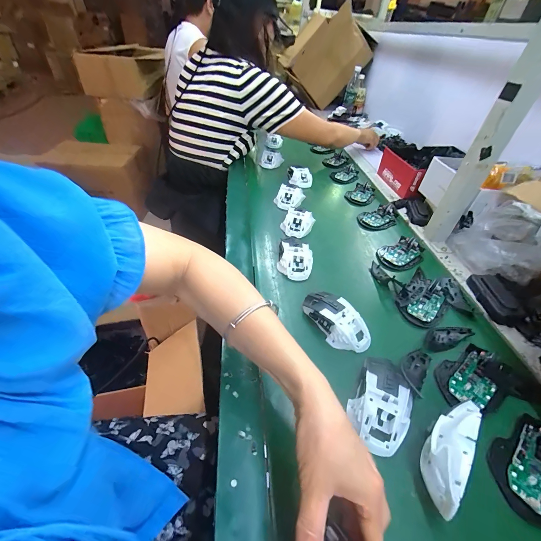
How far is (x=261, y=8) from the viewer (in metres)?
0.737

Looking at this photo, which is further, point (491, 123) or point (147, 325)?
point (147, 325)

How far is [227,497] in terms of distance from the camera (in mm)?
263

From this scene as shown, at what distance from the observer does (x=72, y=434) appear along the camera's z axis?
0.643 feet

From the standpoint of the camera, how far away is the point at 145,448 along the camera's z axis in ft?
1.282

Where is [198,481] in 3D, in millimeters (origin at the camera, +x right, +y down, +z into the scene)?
(-101, 297, 379)

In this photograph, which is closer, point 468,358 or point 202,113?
point 468,358

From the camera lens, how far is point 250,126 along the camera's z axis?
0.795 m

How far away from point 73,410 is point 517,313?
1.991ft

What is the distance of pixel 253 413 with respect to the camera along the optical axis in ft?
1.052

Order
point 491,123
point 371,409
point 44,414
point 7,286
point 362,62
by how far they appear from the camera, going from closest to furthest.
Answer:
point 7,286 < point 44,414 < point 371,409 < point 491,123 < point 362,62

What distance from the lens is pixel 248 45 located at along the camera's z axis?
2.562 feet

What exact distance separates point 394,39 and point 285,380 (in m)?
1.575

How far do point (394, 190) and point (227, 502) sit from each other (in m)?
0.820

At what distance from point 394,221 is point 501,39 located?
0.558 metres

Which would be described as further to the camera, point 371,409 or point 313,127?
point 313,127

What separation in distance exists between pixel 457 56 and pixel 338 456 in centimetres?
119.8

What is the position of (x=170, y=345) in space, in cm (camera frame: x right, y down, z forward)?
(-26.8, 20.0, 71.8)

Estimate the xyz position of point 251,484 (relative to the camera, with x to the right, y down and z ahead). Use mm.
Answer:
(-19, 217, 273)

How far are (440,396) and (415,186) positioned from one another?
58.2cm

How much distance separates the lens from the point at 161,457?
1.263 feet

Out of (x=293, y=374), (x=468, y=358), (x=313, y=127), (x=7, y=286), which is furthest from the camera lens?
(x=313, y=127)

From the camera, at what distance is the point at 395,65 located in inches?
47.85
